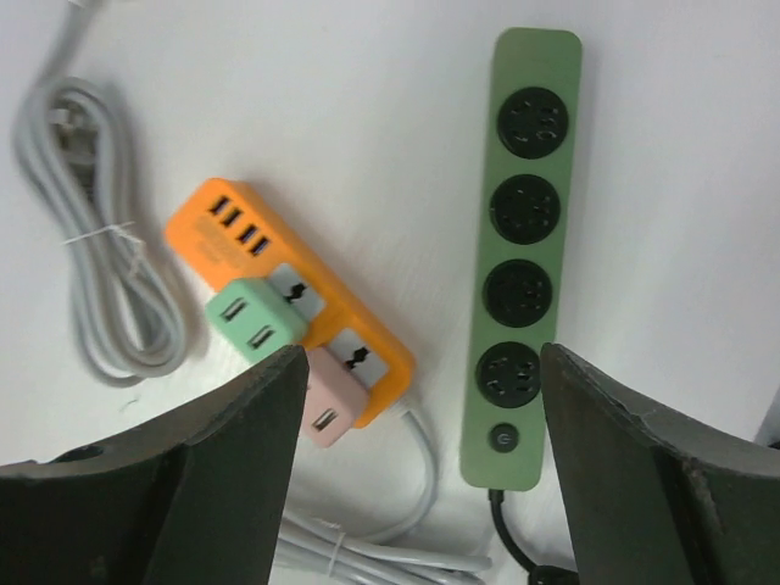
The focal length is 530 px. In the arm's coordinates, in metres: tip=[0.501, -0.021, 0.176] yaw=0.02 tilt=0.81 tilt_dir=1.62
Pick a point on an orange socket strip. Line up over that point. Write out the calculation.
Orange socket strip: pixel (229, 252)
Spot straight below the gripper: (433, 300)
Gap right in the image ≈ -0.110 m
Gap up in the image ≈ 0.029 m
Image right, in the arm's axes = (cos(yaw), sin(yaw)) = (cos(0.02), sin(0.02)) = (1.000, 0.020)
Image up, in the arm's axes = (-sin(yaw), cos(yaw)) = (-0.020, 1.000)
Move = gap right × image right + gap up × image up = -0.110 × (1.000, 0.020) + 0.029 × (-0.020, 1.000) = (-0.111, 0.027) m
New position = tip + move = (0.501, -0.021) + (-0.111, 0.027) = (0.390, 0.006) m
Length of the move = √((-0.111)² + 0.027²) = 0.114 m
Lined up already (within 0.02 m)? 0.114 ≥ 0.02, so no
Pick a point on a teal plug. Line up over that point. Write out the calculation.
Teal plug: pixel (251, 313)
Spot straight below the gripper: (433, 300)
Gap right in the image ≈ -0.082 m
Gap up in the image ≈ 0.001 m
Image right, in the arm's axes = (cos(yaw), sin(yaw)) = (cos(0.02), sin(0.02)) = (1.000, 0.020)
Image up, in the arm's axes = (-sin(yaw), cos(yaw)) = (-0.020, 1.000)
Move = gap right × image right + gap up × image up = -0.082 × (1.000, 0.020) + 0.001 × (-0.020, 1.000) = (-0.082, -0.001) m
New position = tip + move = (0.501, -0.021) + (-0.082, -0.001) = (0.419, -0.022) m
Length of the move = √((-0.082)² + (-0.001)²) = 0.082 m
Lined up already (within 0.02 m)? 0.082 ≥ 0.02, so no
